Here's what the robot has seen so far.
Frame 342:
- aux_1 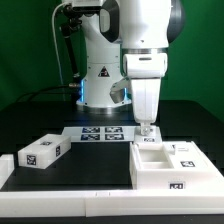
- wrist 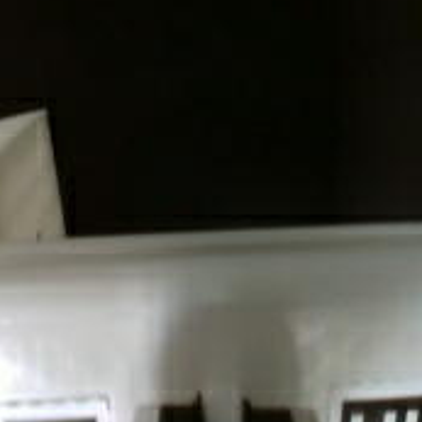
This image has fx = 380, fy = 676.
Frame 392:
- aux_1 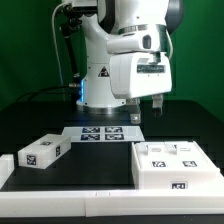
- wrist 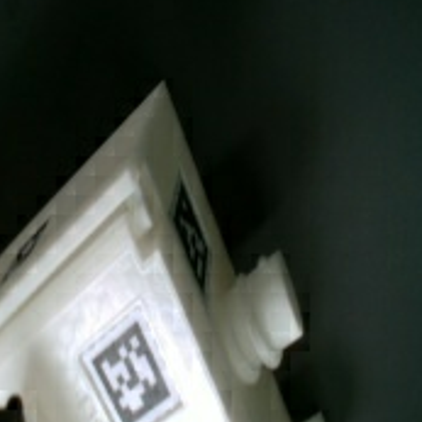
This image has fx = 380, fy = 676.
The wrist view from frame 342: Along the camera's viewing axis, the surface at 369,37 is 12.7cm out.
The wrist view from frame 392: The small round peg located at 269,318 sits 14.2cm from the camera.
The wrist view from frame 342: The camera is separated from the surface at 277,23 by 12.5cm.
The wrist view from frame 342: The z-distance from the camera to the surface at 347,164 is 13.4cm.
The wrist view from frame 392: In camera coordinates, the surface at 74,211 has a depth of 12.8cm.
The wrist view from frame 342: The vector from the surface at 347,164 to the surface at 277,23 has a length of 3.7cm.
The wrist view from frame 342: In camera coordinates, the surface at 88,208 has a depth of 13.4cm.
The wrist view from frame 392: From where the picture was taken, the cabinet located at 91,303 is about 12.4cm away.
